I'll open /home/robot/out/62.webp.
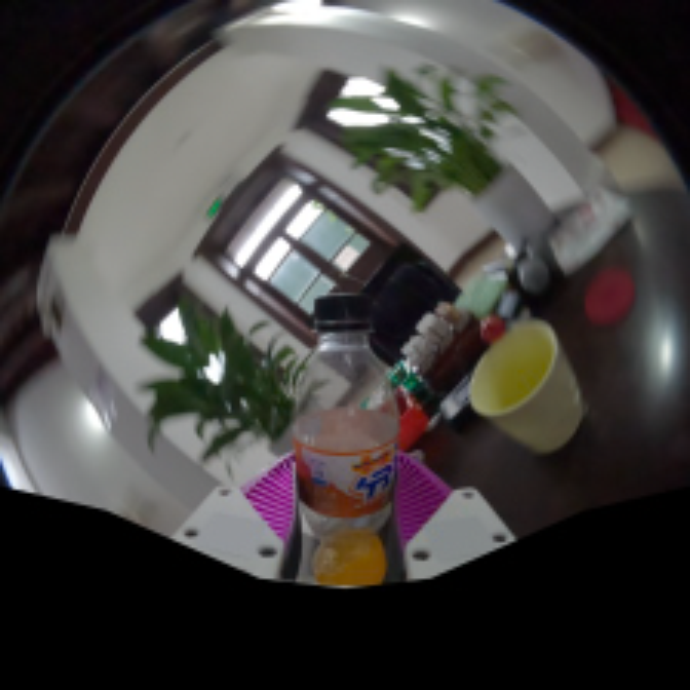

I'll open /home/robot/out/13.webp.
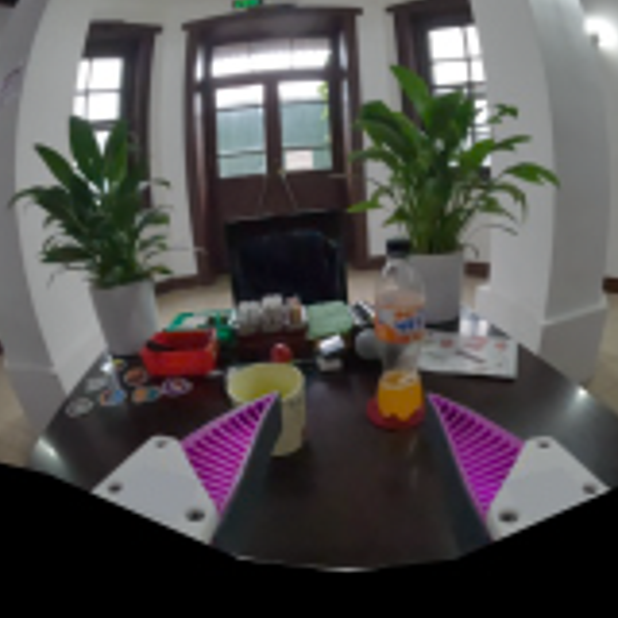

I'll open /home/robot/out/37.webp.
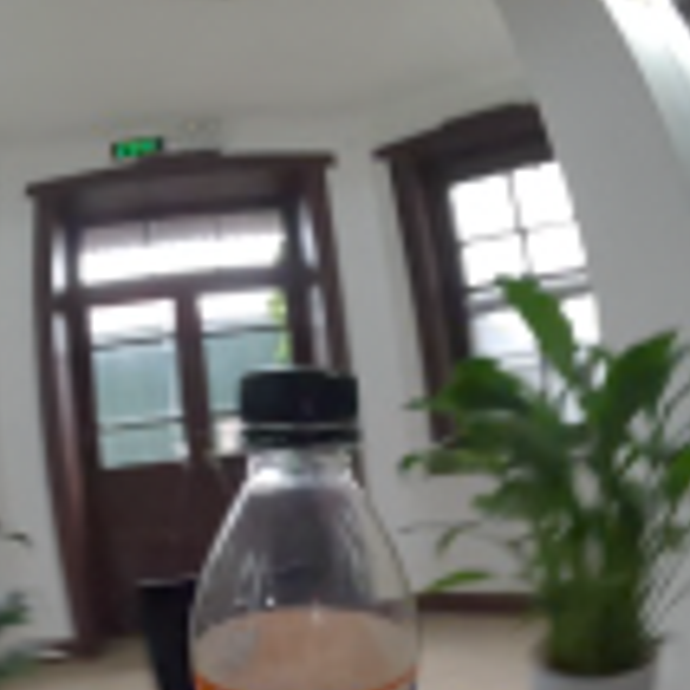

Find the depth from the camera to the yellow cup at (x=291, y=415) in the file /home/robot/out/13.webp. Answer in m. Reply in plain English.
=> Around 0.38 m.
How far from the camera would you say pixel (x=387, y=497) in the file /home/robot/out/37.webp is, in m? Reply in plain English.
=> Approximately 3.39 m.
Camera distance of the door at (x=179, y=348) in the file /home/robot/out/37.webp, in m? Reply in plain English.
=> Roughly 3.61 m from the viewpoint.
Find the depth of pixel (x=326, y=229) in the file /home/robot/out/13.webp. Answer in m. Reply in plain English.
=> I'd say 1.21 m.
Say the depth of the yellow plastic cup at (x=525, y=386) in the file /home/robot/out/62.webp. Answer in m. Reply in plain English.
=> Maybe 0.22 m.
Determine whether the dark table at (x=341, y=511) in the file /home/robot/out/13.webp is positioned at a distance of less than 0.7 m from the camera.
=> yes
